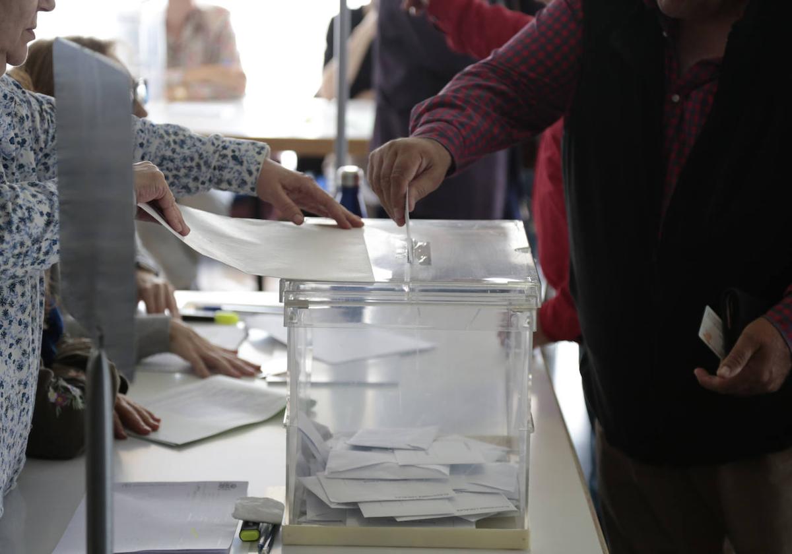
camera range to the printed document located at (277,245) ... 1.72 m.
point (92,207) depth estimate ... 1.32 m.
the white plastic base of box z distance from camera ... 1.67 m.
distance from camera to the blue thermos bottle ... 2.60 m.
